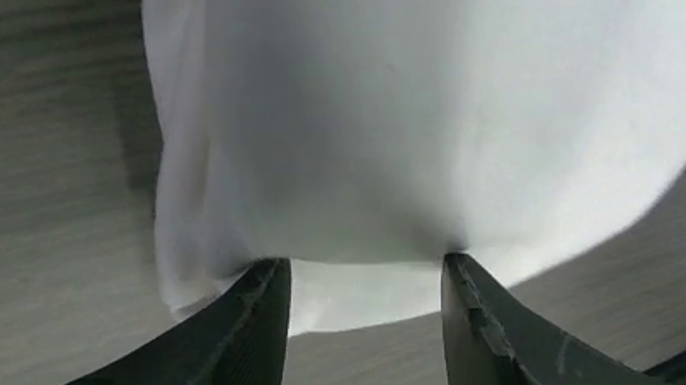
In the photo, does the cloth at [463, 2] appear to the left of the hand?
no
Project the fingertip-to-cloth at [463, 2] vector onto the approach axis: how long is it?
0.032 metres
